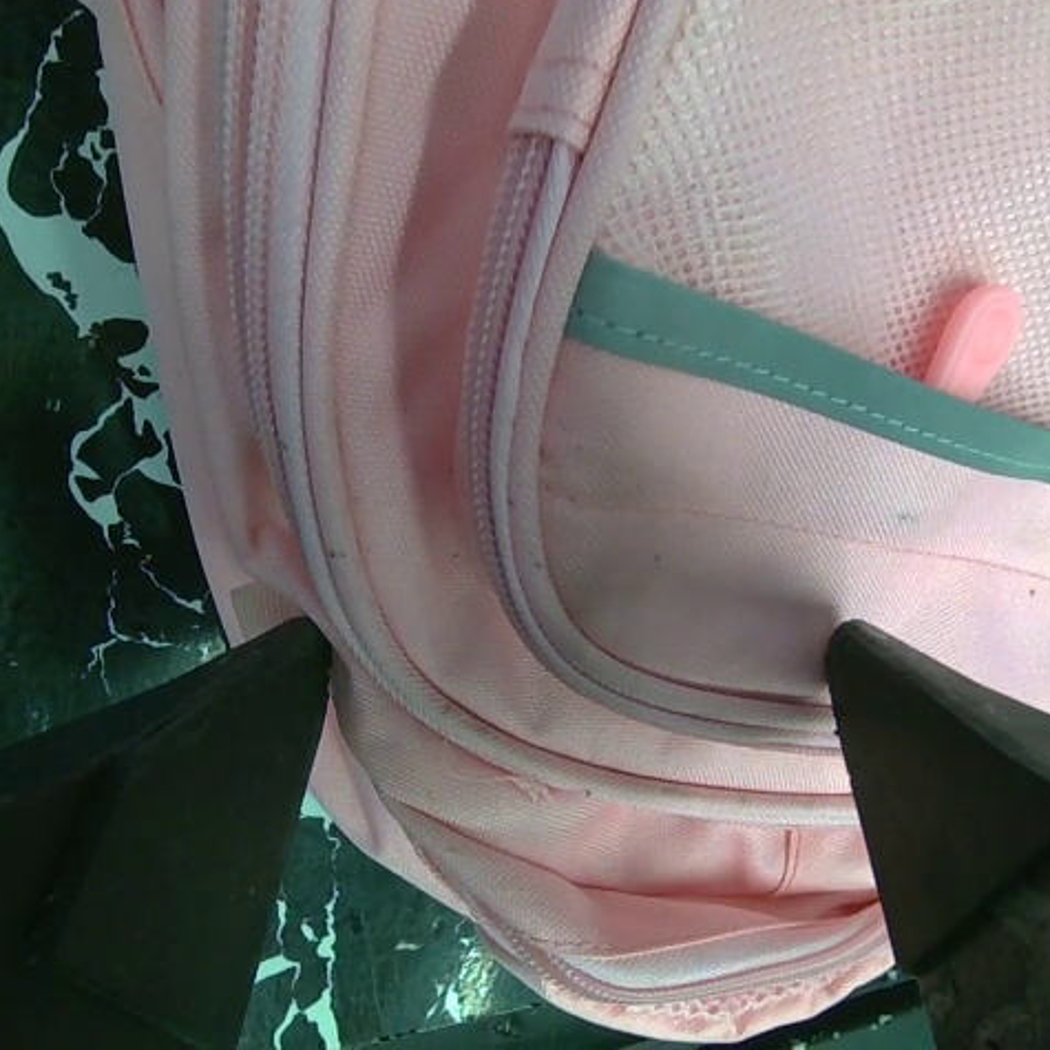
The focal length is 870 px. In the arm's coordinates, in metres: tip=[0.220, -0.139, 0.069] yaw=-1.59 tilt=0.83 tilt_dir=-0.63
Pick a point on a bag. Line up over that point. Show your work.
Bag: at (586, 315)
Going straight down, the gripper lands at: (575, 639)
Gap right in the image ≈ -0.010 m
Gap up in the image ≈ 0.054 m
Image right, in the arm's axes = (cos(yaw), sin(yaw)) = (cos(-1.59), sin(-1.59)) = (-0.019, -1.000)
Image up, in the arm's axes = (-sin(yaw), cos(yaw)) = (1.000, -0.019)
Move = gap right · image right + gap up · image up = -0.010 · (-0.019, -1.000) + 0.054 · (1.000, -0.019) = (0.054, 0.009) m
Target = tip + move = (0.220, -0.139) + (0.054, 0.009) = (0.274, -0.130) m
Length of the move = √(0.054² + 0.009²) = 0.055 m
Lined up already (within 0.02 m)? 0.055 ≥ 0.02, so no
